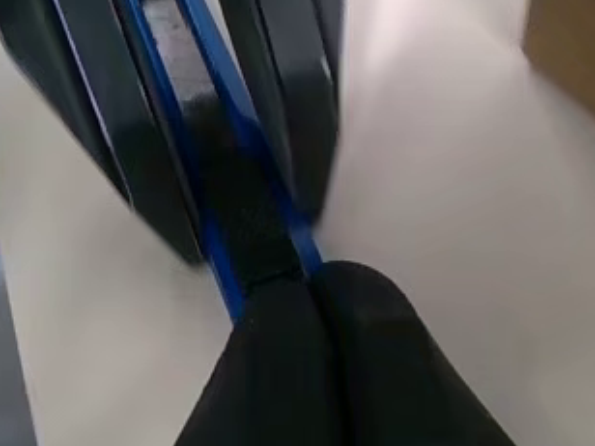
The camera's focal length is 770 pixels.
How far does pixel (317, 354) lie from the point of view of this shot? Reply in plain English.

Seen from the camera, pixel (317, 354) lies at a depth of 73 mm.

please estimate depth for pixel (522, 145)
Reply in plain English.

Pixel (522, 145) has a depth from the camera of 116 mm.

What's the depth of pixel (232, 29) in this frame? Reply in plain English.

The depth of pixel (232, 29) is 92 mm.

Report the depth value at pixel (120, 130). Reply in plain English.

Pixel (120, 130) lies at roughly 87 mm from the camera.

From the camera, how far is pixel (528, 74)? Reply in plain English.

The picture puts pixel (528, 74) at a depth of 120 mm.

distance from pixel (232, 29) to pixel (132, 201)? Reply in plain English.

Pixel (232, 29) and pixel (132, 201) sit about 24 mm from each other.

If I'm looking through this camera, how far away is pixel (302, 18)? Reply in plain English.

The picture puts pixel (302, 18) at a depth of 88 mm.

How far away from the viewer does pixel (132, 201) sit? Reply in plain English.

By my estimate, pixel (132, 201) is 92 mm from the camera.

